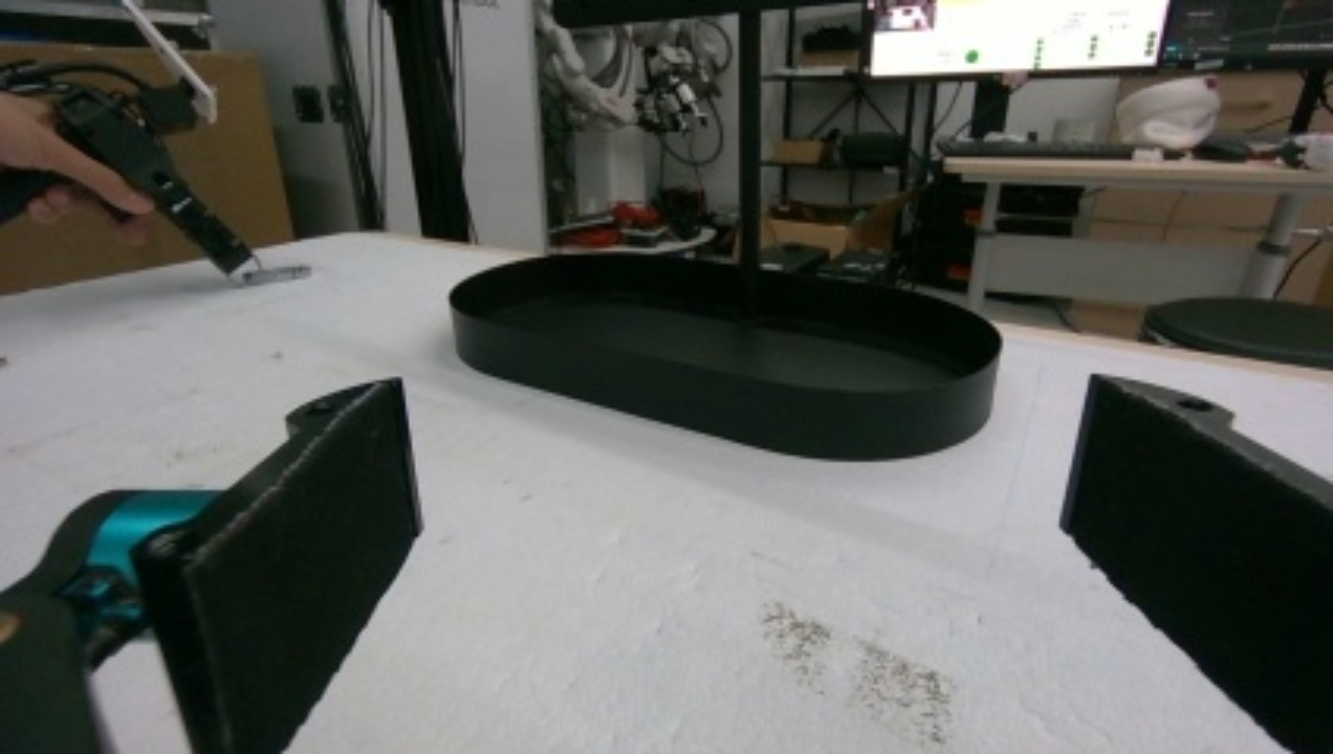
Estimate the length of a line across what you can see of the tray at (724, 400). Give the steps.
Physical span ≈ 25.5 cm
Opposite edges: (454, 318), (993, 391)
Apparent span = √((993 - 454)² + (391 - 318)²) = 544 px
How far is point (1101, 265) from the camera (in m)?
1.679
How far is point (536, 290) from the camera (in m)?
0.463
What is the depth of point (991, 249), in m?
1.747
